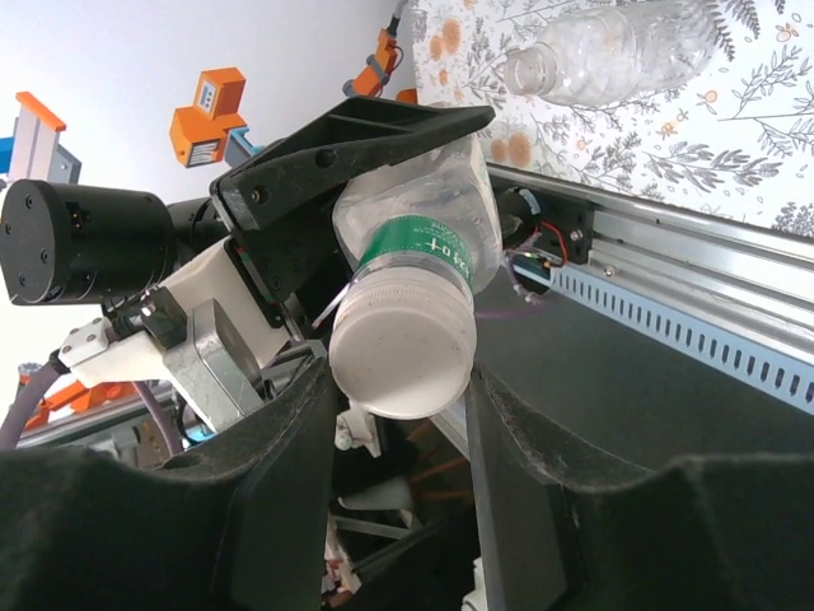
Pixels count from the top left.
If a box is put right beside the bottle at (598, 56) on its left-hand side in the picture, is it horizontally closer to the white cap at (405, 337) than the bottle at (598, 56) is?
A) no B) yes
B) yes
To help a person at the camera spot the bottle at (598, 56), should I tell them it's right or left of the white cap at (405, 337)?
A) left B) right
B) right
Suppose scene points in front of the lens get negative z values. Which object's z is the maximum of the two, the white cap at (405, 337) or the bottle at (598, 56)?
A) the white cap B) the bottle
A) the white cap
